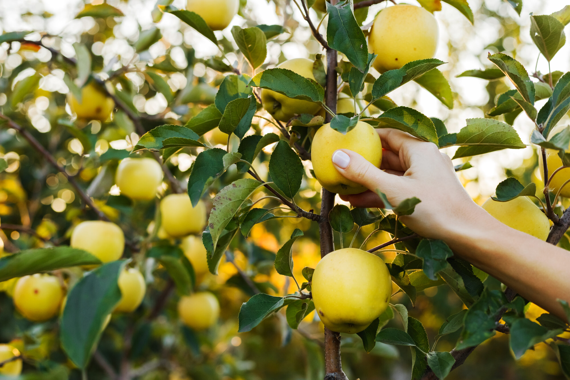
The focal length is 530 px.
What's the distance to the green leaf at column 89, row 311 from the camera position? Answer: Approximately 425 millimetres.
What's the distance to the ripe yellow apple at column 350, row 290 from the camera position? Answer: Approximately 449 millimetres.
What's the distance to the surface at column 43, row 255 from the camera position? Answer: Approximately 503 millimetres.
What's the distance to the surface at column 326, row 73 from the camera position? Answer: Approximately 555 millimetres.
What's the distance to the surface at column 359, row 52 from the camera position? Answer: Approximately 464 millimetres.
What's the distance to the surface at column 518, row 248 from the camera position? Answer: Approximately 442 millimetres.
